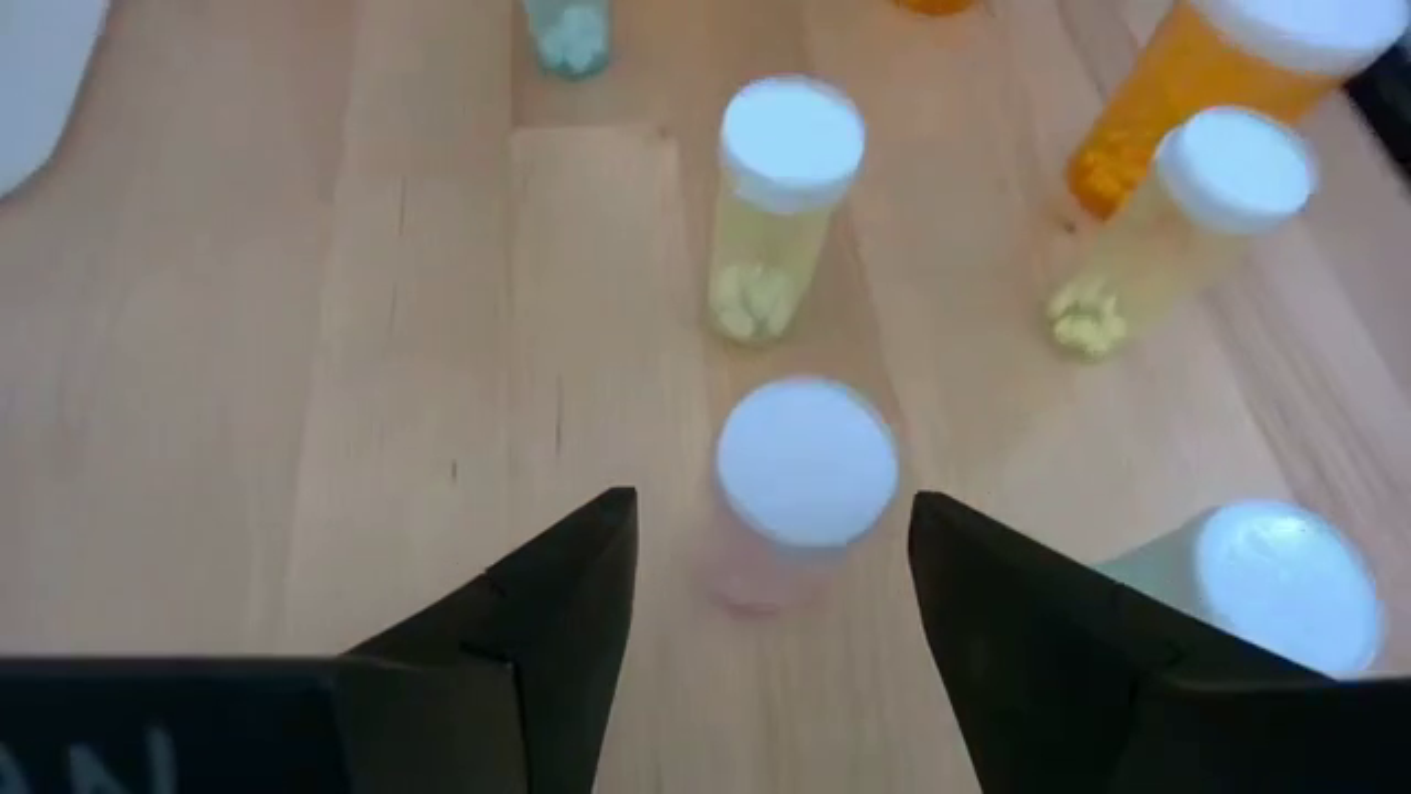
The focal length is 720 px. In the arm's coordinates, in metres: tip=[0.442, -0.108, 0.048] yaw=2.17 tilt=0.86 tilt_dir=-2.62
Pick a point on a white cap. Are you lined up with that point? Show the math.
White cap: at (790, 129)
Where the gripper would land if lowered vertically: (777, 528)
Gap right in the image ≈ 0.004 m
Gap up in the image ≈ 0.071 m
Image right, in the arm's axes = (cos(yaw), sin(yaw)) = (cos(2.17), sin(2.17)) = (-0.564, 0.826)
Image up, in the arm's axes = (-sin(yaw), cos(yaw)) = (-0.826, -0.564)
Move = gap right * image right + gap up * image up = 0.004 * (-0.564, 0.826) + 0.071 * (-0.826, -0.564) = (-0.061, -0.037) m
New position = tip + move = (0.442, -0.108) + (-0.061, -0.037) = (0.381, -0.145) m
Distance to move = sqrt((-0.061)^2 + (-0.037)^2) = 0.071 m
Lined up (within 0.02 m)? 0.071 >= 0.02, so no
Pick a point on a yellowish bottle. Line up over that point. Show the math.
Yellowish bottle: at (1231, 184)
Where the gripper would land if lowered vertically: (777, 528)
Gap right in the image ≈ 0.091 m
Gap up in the image ≈ 0.067 m
Image right, in the arm's axes = (cos(yaw), sin(yaw)) = (cos(2.17), sin(2.17)) = (-0.564, 0.826)
Image up, in the arm's axes = (-sin(yaw), cos(yaw)) = (-0.826, -0.564)
Move = gap right * image right + gap up * image up = 0.091 * (-0.564, 0.826) + 0.067 * (-0.826, -0.564) = (-0.107, 0.037) m
New position = tip + move = (0.442, -0.108) + (-0.107, 0.037) = (0.335, -0.071) m
Distance to move = sqrt((-0.107)^2 + 0.037^2) = 0.113 m
Lined up to begin with (within 0.02 m)? 0.113 >= 0.02, so no
